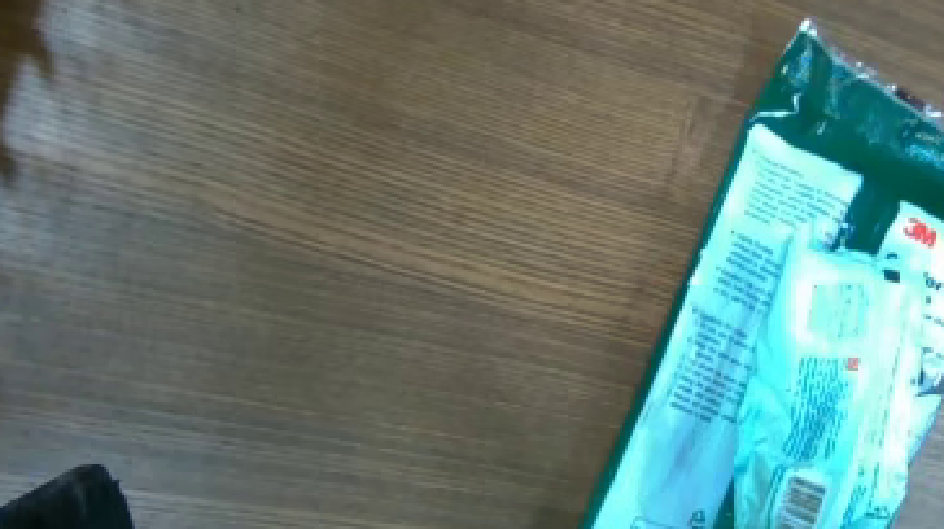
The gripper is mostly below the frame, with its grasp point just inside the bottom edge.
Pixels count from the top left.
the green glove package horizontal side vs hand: Right.
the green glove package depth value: 30.4 centimetres.
